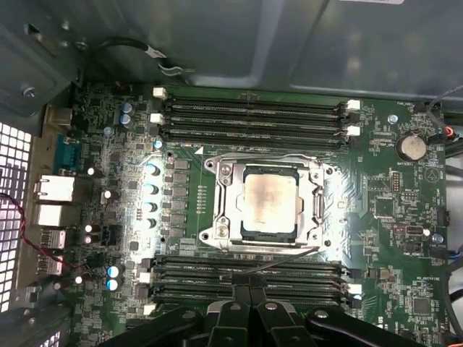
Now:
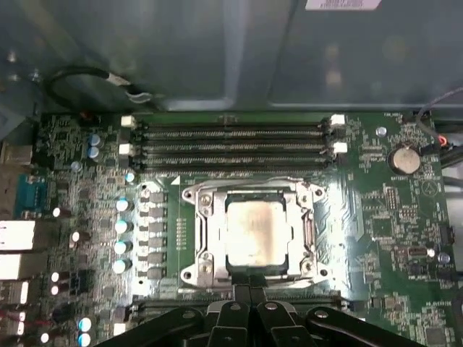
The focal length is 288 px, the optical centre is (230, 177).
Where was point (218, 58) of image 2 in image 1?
[251, 39]
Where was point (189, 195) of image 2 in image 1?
[210, 165]
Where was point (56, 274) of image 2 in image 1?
[89, 226]
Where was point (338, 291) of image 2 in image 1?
[339, 261]
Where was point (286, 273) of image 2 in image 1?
[294, 241]
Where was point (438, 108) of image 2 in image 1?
[448, 101]
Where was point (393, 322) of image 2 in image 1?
[386, 291]
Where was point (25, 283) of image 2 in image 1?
[62, 232]
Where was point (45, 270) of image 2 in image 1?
[79, 222]
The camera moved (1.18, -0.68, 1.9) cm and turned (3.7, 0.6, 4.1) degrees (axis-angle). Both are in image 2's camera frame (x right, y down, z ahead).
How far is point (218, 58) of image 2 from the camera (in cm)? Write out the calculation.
Same point in image 1: (251, 39)
Lens distortion: small
With the camera's turn undone = (251, 39) rotated by (-3.7, -0.6, -4.1) degrees = (238, 60)
Shift in x = 238 − 218 = 20 px
Pixels from centre = 238 − 230 = 8 px
Depth = (focal length × move right − pixels from centre × move ahead) / shift = (288 × 1.18 − 8 × 1.9) / 20 = (339.84 − 15.2) / 20 = 324.64 / 20 = 16.2 cm
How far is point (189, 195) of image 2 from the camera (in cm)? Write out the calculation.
Same point in image 1: (210, 165)
Lens distortion: small
With the camera's turn undone = (210, 165) rotated by (-3.7, -0.6, -4.1) degrees = (207, 185)
Shift in x = 207 − 189 = 18 px
Pixels from centre = 207 − 230 = -23 px
Depth = (focal length × move right − pixels from centre × move ahead) / shift = (288 × 1.18 − (-23) × 1.9) / 18 = (339.84 − (-43.7)) / 18 = 383.54 / 18 = 21.3 cm
